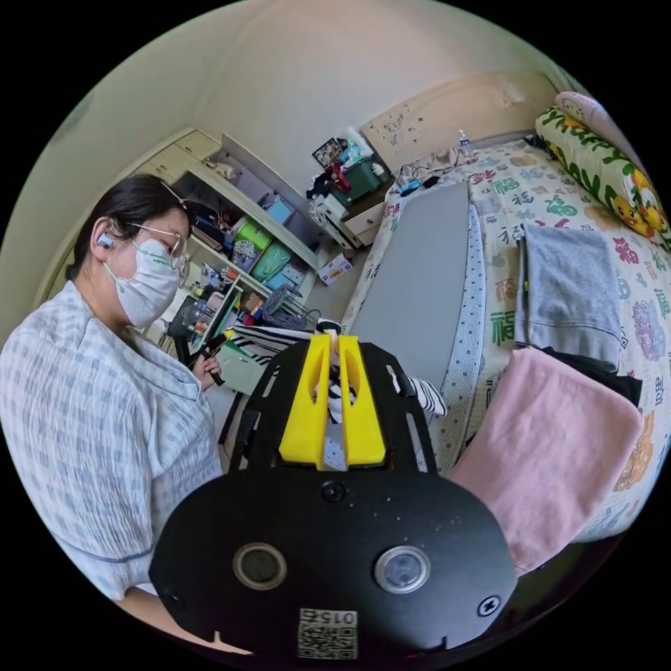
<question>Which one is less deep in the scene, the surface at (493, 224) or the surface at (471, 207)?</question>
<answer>The surface at (493, 224)</answer>
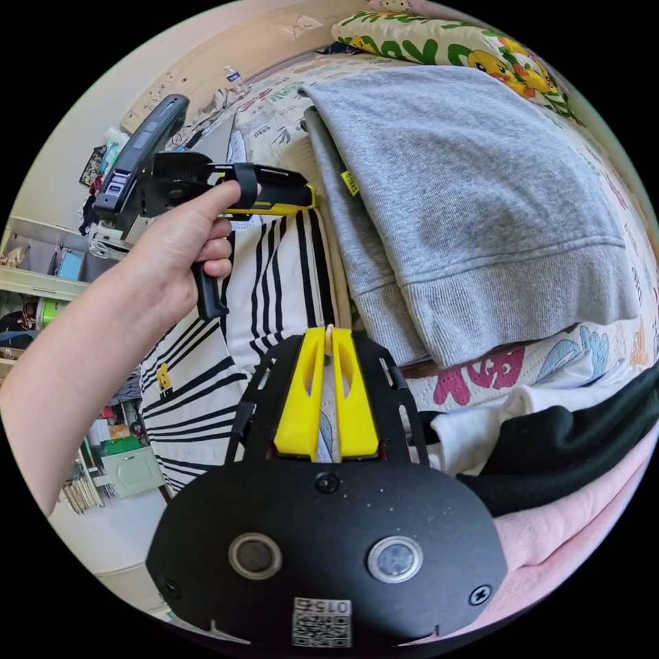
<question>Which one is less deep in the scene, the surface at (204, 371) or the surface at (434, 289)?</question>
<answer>The surface at (434, 289)</answer>
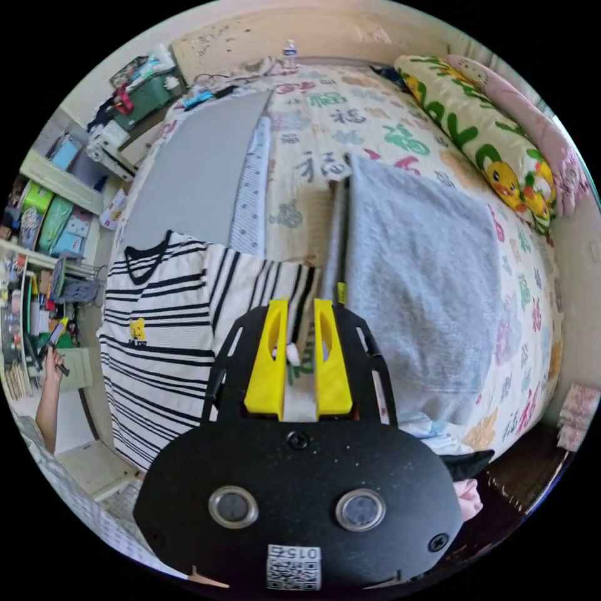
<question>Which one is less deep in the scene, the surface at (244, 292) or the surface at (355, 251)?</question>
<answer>The surface at (355, 251)</answer>
